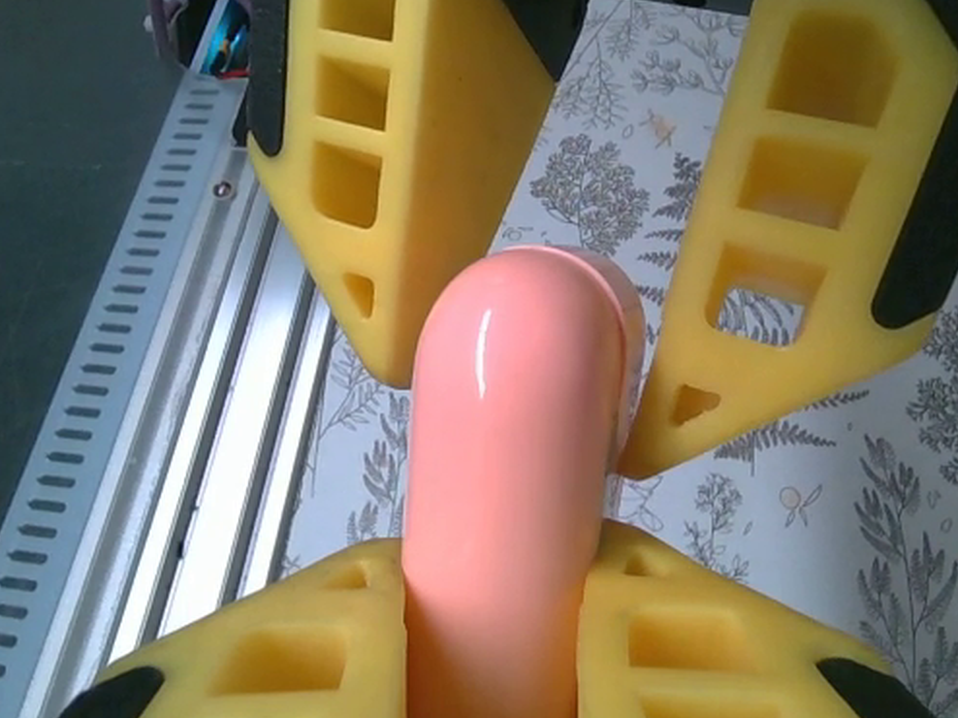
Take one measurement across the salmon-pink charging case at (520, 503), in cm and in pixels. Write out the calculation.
Actual size ≈ 2.0 cm
Endpoints: (408, 486), (601, 516)
Size in the image = √((601 - 408)² + (516 - 486)²) = 195 px
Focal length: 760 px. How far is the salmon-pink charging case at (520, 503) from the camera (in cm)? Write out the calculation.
Distance from the camera = focal length · actual size / size in the image = 760 · 2.0 / 195 = 7.8 cm
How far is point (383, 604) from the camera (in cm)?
7.4
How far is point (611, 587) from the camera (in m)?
0.077
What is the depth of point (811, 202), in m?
0.082
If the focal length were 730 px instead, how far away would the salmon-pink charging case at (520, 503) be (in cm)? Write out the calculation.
Distance from the camera = focal length · actual size / size in the image = 730 · 2.0 / 195 = 7.5 cm
